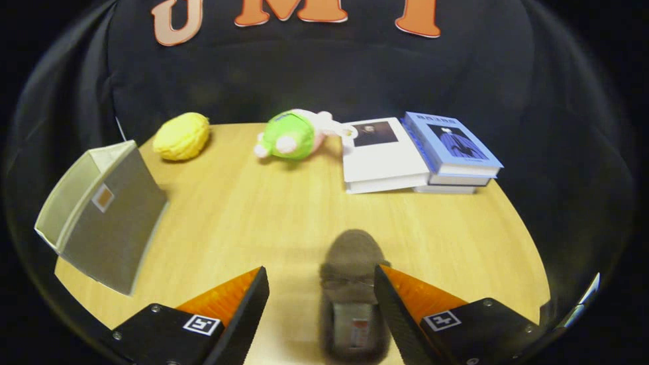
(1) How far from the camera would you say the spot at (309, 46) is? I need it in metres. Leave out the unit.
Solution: 0.542
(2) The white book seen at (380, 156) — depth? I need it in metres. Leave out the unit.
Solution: 0.428
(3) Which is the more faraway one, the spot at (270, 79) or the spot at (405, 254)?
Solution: spot at (270, 79)
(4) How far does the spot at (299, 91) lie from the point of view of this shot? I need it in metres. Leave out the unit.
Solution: 0.652
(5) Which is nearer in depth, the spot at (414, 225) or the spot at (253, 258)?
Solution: spot at (253, 258)
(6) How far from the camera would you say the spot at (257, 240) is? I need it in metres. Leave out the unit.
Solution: 0.331
